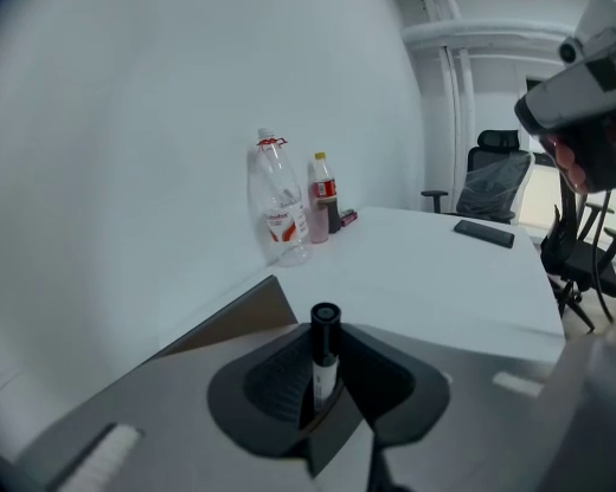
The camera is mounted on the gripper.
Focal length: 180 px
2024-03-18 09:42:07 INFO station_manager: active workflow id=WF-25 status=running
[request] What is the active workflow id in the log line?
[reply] WF-25
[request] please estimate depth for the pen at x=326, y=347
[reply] 4in
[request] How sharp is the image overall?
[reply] Soft and somewhat blurry
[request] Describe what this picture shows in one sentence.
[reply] A gripper camera looks across a white table by a white wall, with plastic bottles standing along the wall, a dark cylindrical object near the gripper's fingers, and office chairs in the background.
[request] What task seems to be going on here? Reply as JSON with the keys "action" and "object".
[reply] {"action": "gripping or about to grip", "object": "dark pen-like cylinder with a white lower part"}
